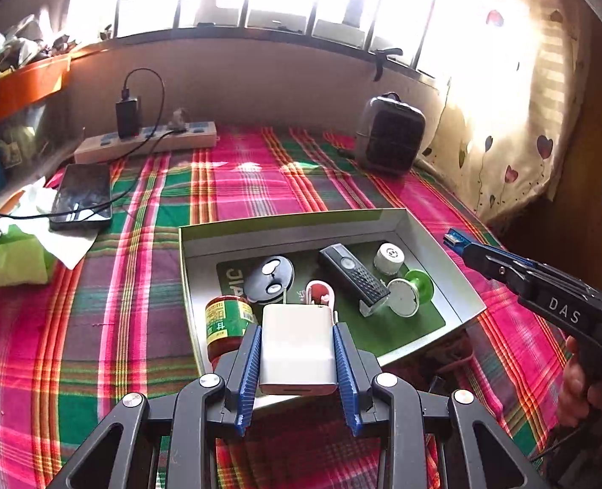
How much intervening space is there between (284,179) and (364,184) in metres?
0.13

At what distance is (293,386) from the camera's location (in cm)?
9.2

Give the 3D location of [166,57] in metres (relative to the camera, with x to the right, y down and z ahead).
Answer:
(-0.262, -0.380, 0.371)

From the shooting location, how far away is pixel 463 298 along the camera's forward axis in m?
0.22

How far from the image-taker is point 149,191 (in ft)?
0.90

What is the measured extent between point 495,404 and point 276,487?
0.20 metres

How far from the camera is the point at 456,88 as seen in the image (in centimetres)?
48.7

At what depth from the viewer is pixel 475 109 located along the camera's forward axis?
1.623 ft

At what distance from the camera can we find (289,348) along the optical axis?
10.2cm

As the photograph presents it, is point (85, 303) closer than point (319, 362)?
No

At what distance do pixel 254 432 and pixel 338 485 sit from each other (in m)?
0.06

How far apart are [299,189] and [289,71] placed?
1.047 ft

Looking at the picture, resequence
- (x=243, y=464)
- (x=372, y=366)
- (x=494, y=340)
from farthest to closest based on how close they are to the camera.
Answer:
(x=494, y=340), (x=243, y=464), (x=372, y=366)

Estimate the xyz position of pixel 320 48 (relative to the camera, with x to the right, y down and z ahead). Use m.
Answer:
(0.043, -0.419, 0.439)

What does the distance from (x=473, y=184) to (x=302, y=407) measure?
64.5 centimetres

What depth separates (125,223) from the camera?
226 millimetres

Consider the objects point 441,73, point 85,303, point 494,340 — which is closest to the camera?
point 85,303

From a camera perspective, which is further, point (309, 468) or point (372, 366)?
point (309, 468)

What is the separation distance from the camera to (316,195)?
0.33 m

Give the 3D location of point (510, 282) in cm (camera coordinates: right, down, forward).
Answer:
(12.9, 2.0, 12.2)

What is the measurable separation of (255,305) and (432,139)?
2.088ft

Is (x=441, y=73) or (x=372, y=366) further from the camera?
(x=441, y=73)

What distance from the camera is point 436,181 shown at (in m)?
0.50
